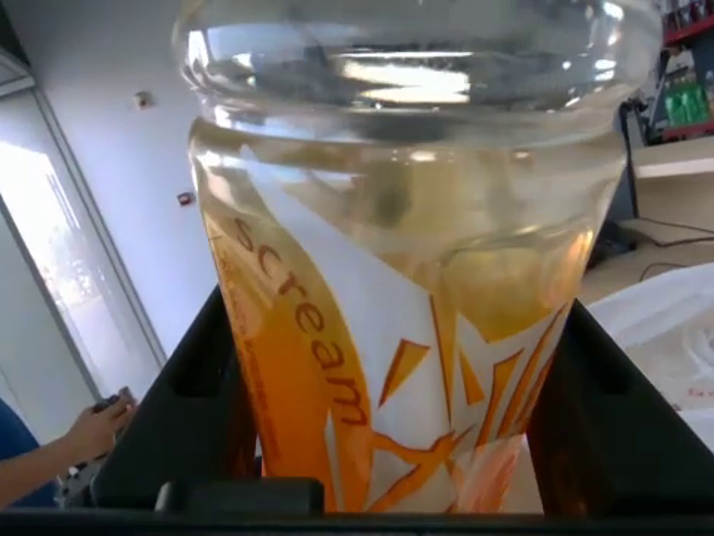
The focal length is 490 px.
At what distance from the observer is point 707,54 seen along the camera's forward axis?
2.065 meters

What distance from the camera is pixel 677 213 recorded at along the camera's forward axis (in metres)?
0.866

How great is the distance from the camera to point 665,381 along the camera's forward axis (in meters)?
0.514

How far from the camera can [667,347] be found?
53.2 centimetres

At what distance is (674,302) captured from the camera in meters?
0.508

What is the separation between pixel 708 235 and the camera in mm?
824

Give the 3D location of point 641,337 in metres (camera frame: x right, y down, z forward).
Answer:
(0.311, 0.076, 0.530)

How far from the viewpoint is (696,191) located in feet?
2.660

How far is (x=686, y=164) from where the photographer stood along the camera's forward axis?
0.714m

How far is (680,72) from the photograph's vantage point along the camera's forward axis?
2.141 m
